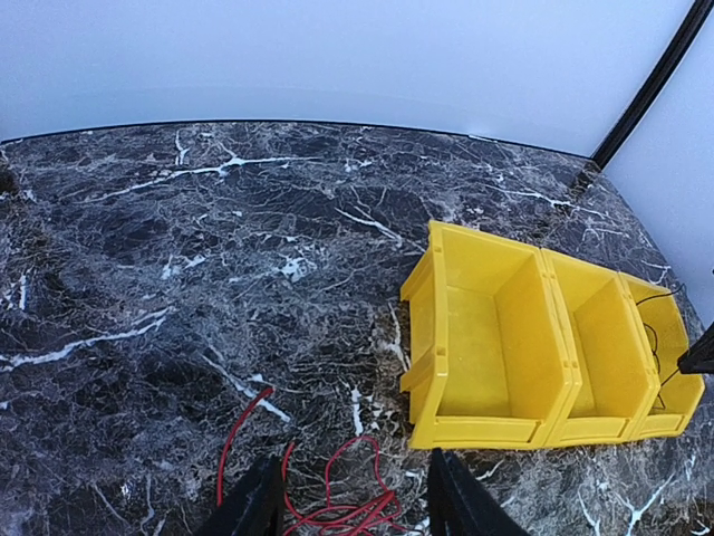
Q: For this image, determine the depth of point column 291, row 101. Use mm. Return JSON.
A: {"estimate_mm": 502}
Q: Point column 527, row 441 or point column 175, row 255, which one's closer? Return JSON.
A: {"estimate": "point column 527, row 441"}
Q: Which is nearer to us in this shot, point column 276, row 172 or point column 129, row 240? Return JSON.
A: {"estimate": "point column 129, row 240"}
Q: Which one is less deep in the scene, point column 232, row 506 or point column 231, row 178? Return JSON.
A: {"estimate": "point column 232, row 506"}
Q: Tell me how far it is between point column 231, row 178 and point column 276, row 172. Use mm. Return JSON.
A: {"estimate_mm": 52}
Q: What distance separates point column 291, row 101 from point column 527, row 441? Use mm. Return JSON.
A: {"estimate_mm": 497}
